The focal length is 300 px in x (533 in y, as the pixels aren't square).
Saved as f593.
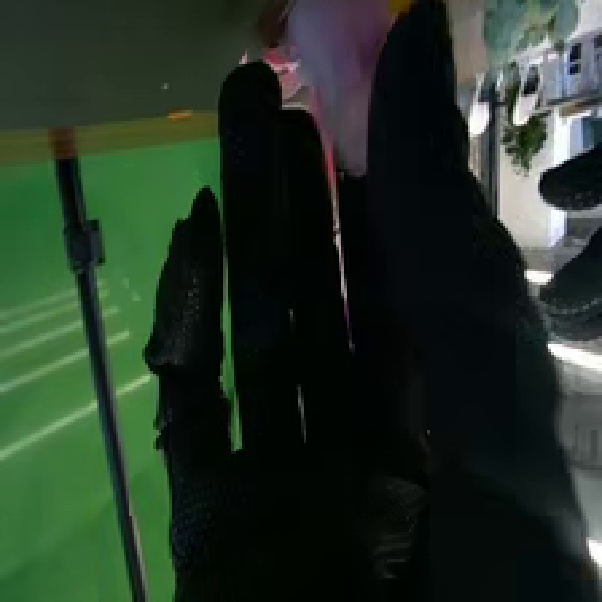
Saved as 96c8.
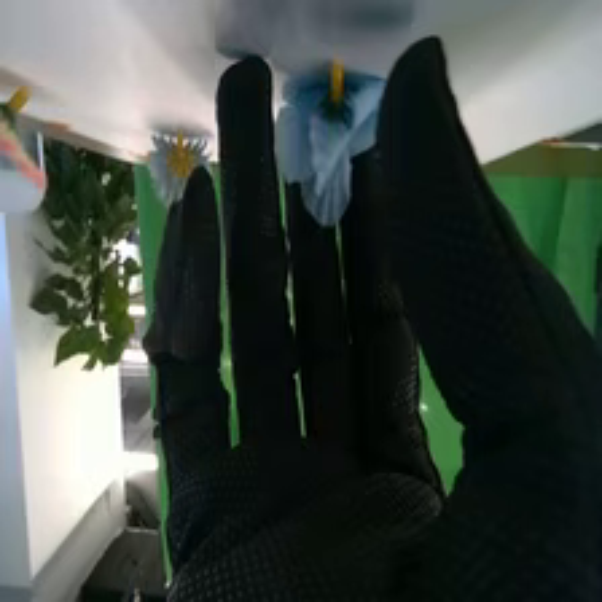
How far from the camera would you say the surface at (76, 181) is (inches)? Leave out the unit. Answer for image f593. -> 13.4
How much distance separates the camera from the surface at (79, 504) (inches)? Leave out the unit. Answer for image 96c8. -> 100.2
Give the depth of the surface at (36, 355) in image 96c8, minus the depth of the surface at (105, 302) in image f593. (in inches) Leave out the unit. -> 45.2
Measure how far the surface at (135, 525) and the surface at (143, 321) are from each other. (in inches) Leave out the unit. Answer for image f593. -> 32.1
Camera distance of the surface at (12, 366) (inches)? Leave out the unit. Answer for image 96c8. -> 80.8
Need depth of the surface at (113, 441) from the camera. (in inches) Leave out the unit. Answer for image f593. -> 14.9
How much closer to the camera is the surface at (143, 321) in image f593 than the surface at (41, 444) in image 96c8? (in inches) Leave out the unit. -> 43.4
